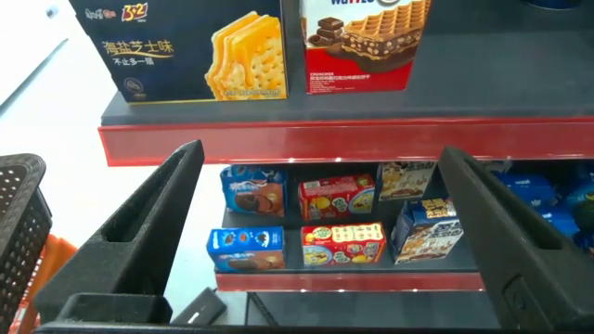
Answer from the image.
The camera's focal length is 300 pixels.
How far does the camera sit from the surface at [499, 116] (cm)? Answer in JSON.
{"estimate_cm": 24}

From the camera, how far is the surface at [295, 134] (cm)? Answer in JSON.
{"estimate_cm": 25}

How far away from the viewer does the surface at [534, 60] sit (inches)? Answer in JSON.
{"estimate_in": 12}

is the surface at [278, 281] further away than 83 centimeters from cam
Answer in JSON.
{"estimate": false}

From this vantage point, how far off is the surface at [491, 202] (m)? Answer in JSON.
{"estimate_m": 0.09}

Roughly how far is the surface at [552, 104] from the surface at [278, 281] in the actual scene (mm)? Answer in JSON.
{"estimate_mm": 477}

